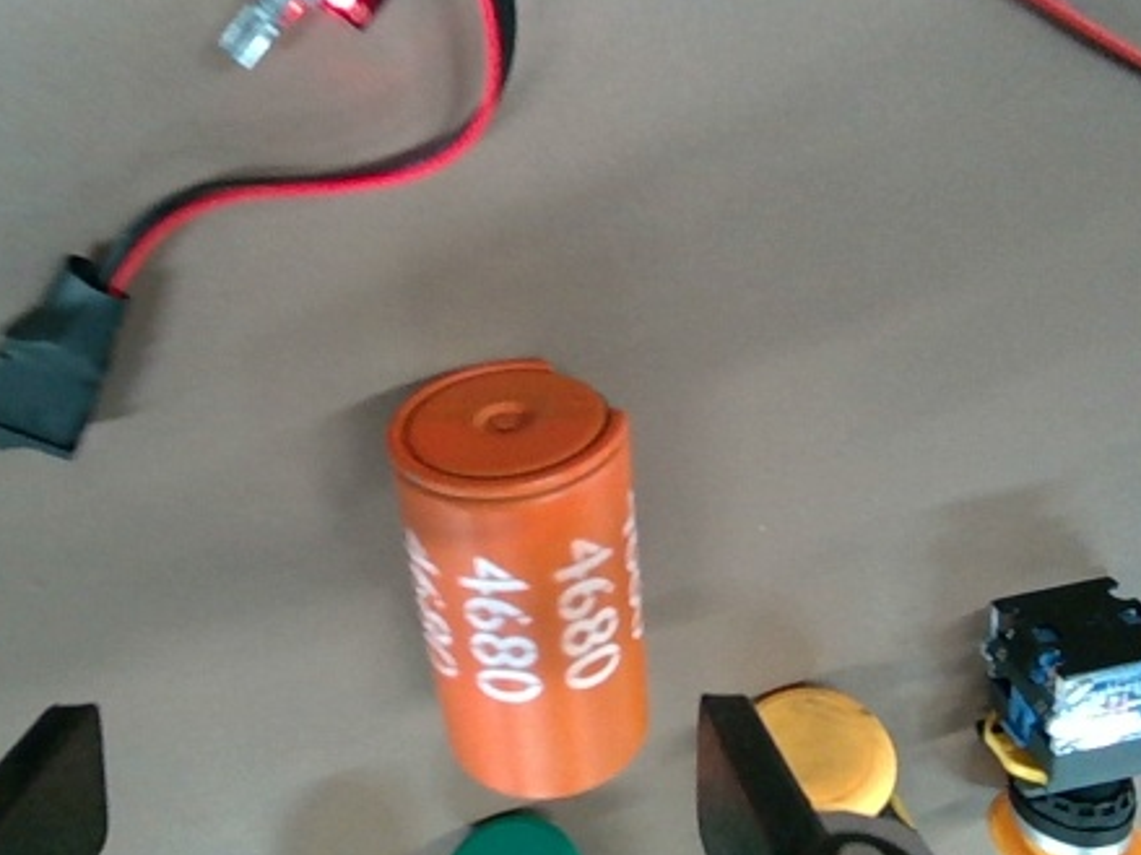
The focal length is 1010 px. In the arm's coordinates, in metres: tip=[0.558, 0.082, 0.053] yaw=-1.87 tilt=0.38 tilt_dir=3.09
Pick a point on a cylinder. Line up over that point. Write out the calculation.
Cylinder: at (521, 578)
Spot straight below the gripper: (393, 502)
Error right in the image ≈ 0.022 m
Error up in the image ≈ 0.010 m, ignoring height (the point only appears below the landing spot because of the viewpoint)
Image right, in the arm's axes = (cos(yaw), sin(yaw)) = (cos(-1.87), sin(-1.87)) = (-0.295, -0.956)
Image up, in the arm's axes = (-sin(yaw), cos(yaw)) = (0.956, -0.295)
Move = error right · image right + error up · image up = 0.022 · (-0.295, -0.956) + 0.010 · (0.956, -0.295) = (0.003, -0.024) m
Goal = tip + move = (0.558, 0.082) + (0.003, -0.024) = (0.561, 0.058) m
Length of the move = √(0.003² + (-0.024)²) = 0.024 m
Lined up already (within 0.02 m)? 0.024 ≥ 0.02, so no
